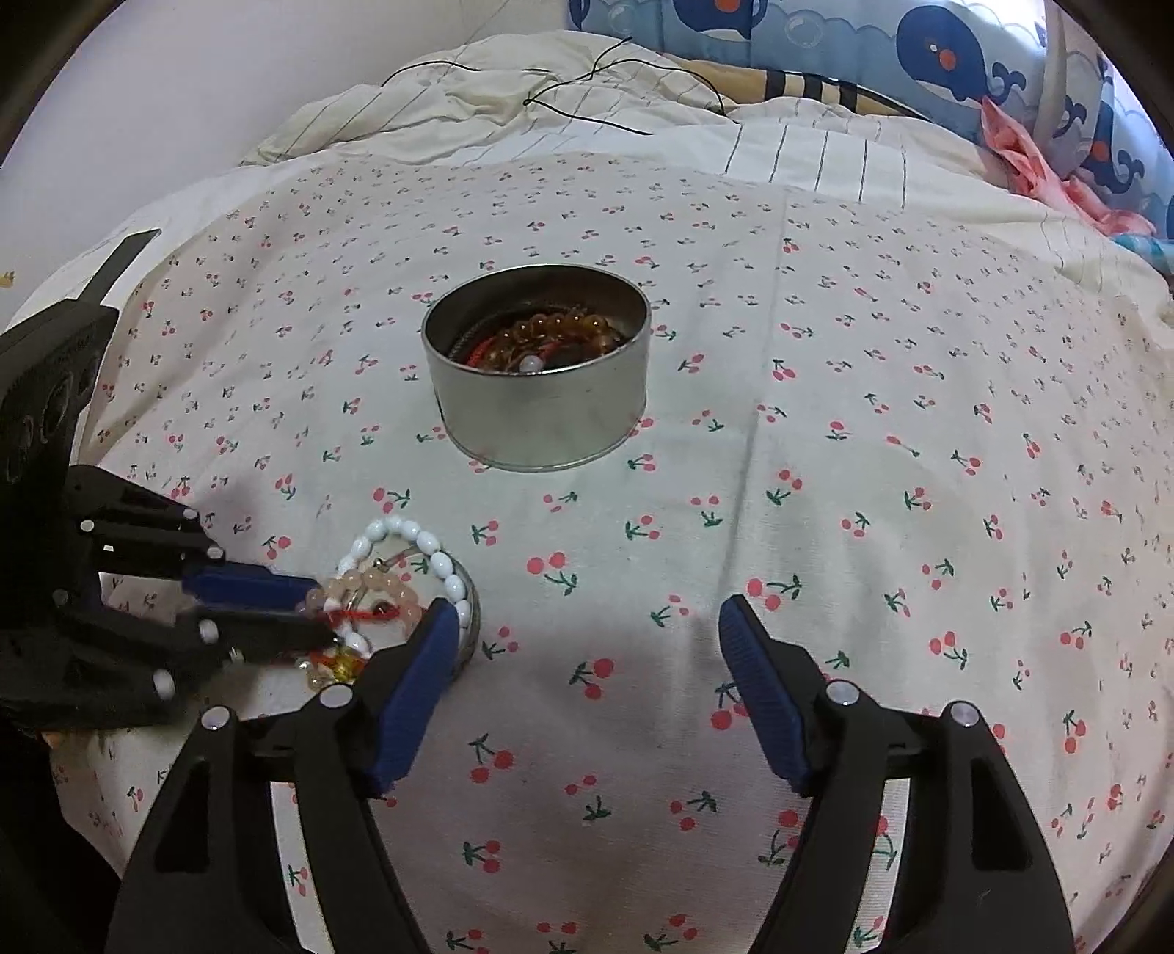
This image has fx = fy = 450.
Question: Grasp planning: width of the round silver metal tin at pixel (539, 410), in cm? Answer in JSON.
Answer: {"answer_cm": 8.7}

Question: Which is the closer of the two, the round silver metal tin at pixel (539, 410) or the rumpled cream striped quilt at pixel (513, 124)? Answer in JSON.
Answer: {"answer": "round silver metal tin"}

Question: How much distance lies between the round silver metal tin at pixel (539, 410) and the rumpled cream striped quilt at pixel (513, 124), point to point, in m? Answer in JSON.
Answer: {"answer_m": 0.727}

